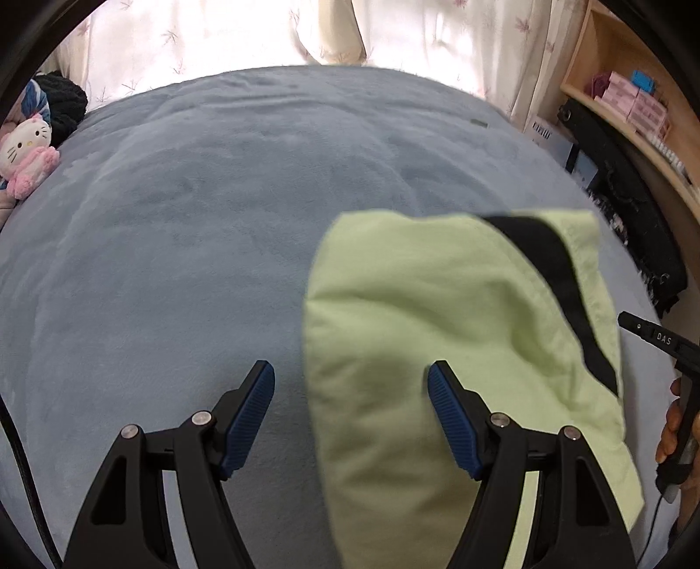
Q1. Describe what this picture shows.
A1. A gripper with two blue-padded jaws is held over a grey-blue bed cover where a pale green cloth item with a black stripe lies, with a white cat plush toy, patterned curtains and a wooden shelf around the edges.

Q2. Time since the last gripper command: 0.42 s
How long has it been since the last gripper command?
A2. It has been 0.42 s since the last gripper command.

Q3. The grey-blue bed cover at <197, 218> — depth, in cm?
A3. 21.1 cm

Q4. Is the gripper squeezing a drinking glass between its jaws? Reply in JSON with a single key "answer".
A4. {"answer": "no"}

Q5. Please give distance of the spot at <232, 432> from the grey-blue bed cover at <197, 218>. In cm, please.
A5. 20.9 cm

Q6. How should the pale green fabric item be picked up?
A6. Pinch a fold or edge of the fabric gently between the jaws and lift it slowly so it doesn't slip or snag.

